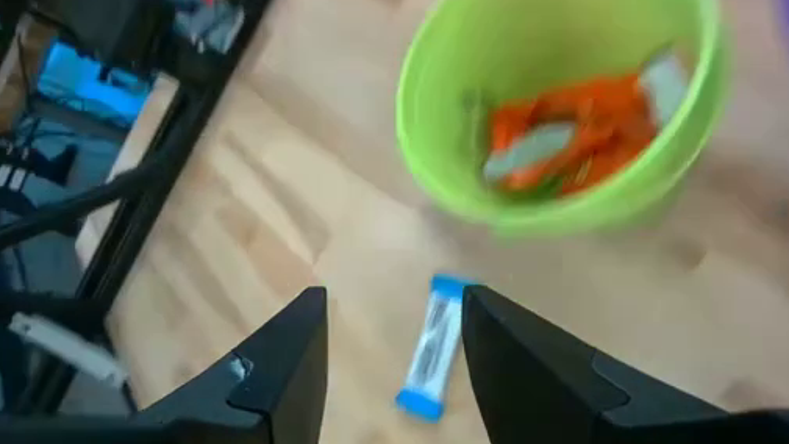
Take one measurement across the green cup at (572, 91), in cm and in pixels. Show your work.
Physical size ≈ 14.8 cm
Opposite edges: (399, 91), (724, 91)
Apparent size = 724 - 399 = 325 px
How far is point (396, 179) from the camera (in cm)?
41.8
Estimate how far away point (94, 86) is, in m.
1.610
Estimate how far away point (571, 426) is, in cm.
6.6
